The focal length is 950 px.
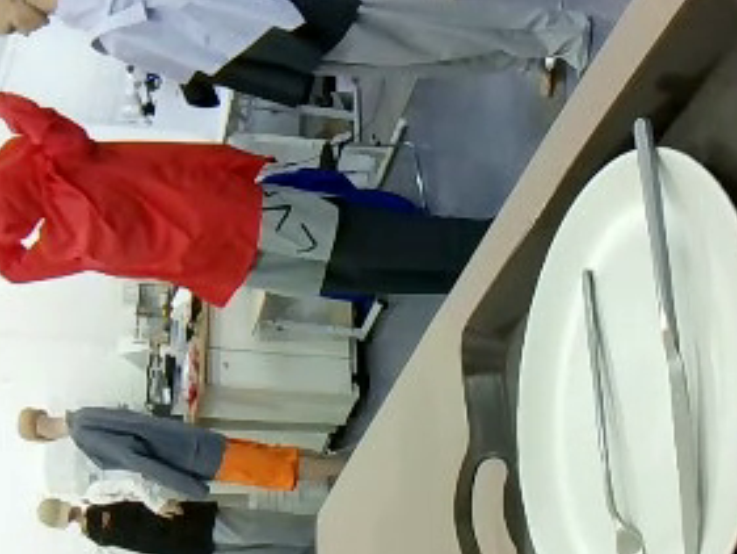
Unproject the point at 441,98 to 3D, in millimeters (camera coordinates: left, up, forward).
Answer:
(-292, 748, 3930)

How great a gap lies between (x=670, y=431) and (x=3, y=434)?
5.726 metres

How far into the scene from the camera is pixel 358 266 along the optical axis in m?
2.626

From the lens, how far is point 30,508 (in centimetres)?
541.1

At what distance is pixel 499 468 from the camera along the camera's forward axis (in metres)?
0.686

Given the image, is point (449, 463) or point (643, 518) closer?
point (643, 518)

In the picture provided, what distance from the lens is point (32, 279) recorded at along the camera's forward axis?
2791 mm

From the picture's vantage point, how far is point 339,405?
181.89 inches

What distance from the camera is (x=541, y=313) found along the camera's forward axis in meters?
0.588

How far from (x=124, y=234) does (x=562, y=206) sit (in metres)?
2.177

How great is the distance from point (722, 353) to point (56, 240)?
8.289ft

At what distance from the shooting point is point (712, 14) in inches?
17.04

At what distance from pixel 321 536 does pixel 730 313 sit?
96.5cm

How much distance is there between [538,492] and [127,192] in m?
2.212

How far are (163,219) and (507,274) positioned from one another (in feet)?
6.809

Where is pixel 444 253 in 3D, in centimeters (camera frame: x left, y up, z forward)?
(-21.2, 6.8, 267.6)

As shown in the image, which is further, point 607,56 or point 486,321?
point 486,321

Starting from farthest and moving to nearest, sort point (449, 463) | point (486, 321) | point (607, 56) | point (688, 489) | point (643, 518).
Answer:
point (449, 463) → point (486, 321) → point (607, 56) → point (643, 518) → point (688, 489)

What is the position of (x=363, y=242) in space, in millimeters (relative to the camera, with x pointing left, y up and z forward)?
(16, 95, 2634)

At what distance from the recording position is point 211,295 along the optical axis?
2.754 m

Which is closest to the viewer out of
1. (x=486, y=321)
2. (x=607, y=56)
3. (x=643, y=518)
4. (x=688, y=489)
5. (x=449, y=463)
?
(x=688, y=489)

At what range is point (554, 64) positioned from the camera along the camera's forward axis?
8.936 feet
